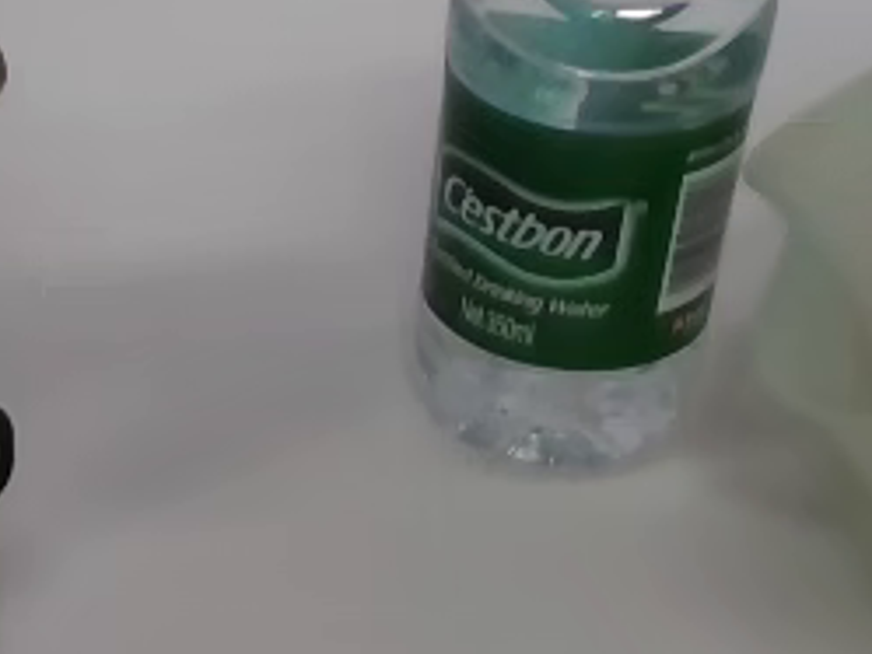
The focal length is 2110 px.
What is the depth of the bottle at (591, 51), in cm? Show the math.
Real size ~ 5.8 cm
Endpoints: (448, 32), (760, 74)
Size in the image = sqrt((760 - 448)**2 + (74 - 32)**2) = 315 px
Depth = focal length * real size / size in the image = 2110 * 5.8 / 315 = 38.9 cm
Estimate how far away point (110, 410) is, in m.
0.464
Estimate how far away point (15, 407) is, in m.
0.463
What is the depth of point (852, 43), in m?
0.602
